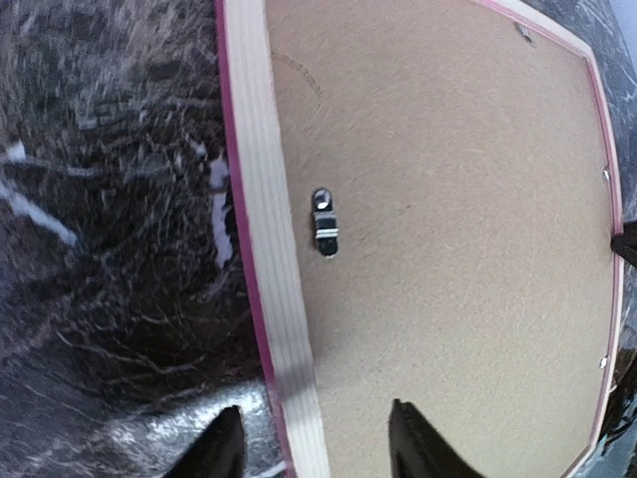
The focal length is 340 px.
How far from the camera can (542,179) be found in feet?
0.63

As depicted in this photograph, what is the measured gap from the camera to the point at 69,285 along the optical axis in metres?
0.10

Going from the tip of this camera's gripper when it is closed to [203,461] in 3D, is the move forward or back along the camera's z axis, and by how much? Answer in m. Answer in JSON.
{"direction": "back", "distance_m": 0.031}

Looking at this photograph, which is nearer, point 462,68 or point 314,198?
point 314,198

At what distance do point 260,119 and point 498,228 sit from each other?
139 millimetres

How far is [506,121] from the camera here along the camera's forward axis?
0.18 metres

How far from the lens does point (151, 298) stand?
0.358ft

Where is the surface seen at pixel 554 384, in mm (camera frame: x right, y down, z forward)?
(194, 115, 205)

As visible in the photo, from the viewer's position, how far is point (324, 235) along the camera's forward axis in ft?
0.43

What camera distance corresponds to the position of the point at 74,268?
0.10 meters

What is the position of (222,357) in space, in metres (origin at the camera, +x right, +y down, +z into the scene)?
(-0.032, 0.043, 0.119)

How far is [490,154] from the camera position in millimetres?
169

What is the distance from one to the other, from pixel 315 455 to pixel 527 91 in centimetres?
25.5

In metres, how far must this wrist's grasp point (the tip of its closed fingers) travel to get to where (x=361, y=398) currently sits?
0.05

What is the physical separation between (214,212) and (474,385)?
0.16m

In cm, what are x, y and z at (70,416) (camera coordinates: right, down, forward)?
(-9.1, 6.7, 9.6)

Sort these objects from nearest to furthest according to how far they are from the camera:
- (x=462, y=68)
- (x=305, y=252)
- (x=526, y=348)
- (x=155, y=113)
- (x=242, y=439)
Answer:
1. (x=242, y=439)
2. (x=155, y=113)
3. (x=305, y=252)
4. (x=462, y=68)
5. (x=526, y=348)

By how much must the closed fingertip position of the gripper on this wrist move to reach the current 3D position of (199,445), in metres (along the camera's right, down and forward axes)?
(-0.028, -0.006, -0.025)

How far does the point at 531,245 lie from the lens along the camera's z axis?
0.605 feet

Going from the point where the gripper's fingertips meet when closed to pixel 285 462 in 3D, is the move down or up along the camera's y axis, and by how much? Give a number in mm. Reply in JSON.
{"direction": "down", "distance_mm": 44}

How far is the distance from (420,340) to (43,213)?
164mm

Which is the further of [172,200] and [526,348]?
[526,348]

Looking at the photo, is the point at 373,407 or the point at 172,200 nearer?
the point at 172,200

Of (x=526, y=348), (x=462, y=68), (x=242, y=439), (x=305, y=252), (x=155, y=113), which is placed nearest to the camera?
(x=242, y=439)

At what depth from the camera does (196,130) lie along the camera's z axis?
113 mm

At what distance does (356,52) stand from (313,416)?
0.16 m

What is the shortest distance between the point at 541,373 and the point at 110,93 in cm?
29.8
